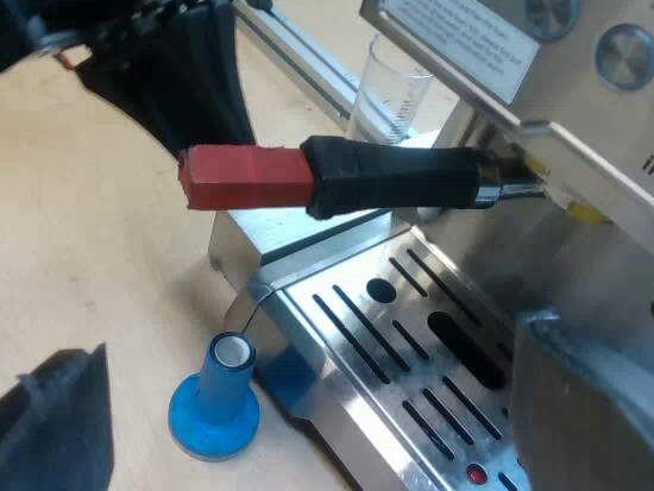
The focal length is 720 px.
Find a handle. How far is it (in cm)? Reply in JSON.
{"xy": [394, 176], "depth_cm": 27.7}
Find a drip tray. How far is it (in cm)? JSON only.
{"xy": [415, 325], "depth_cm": 41.9}
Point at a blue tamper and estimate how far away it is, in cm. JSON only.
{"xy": [217, 395], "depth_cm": 37.1}
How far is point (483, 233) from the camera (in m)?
0.433
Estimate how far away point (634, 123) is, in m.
0.228
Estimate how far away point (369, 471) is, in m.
0.368
